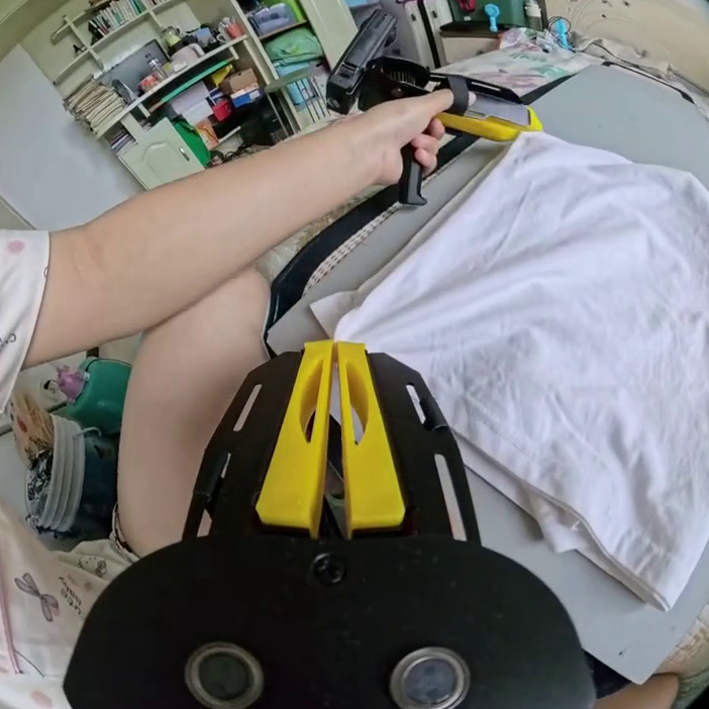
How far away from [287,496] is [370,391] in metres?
0.045

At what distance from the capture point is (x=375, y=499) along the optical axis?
0.209 feet

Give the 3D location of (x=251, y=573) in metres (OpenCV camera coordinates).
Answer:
(-0.018, 0.041, 0.042)

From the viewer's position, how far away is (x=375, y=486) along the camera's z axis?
0.067 meters

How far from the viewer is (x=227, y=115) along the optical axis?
6.016 ft

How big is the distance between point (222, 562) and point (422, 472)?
0.170 ft

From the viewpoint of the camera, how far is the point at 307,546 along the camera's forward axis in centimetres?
4.8

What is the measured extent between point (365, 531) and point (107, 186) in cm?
313.8

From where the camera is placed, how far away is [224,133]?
6.531 feet

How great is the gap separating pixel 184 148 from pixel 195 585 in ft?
8.767

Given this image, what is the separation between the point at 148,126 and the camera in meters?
1.436

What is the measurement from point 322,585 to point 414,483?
34 mm

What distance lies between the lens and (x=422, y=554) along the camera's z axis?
0.048 meters

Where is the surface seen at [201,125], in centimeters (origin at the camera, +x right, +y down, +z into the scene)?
(-127.1, -198.1, 174.5)

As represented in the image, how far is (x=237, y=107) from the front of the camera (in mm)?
1739

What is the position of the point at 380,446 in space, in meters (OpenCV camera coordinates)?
(0.007, 0.025, 0.077)

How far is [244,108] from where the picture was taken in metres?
1.768
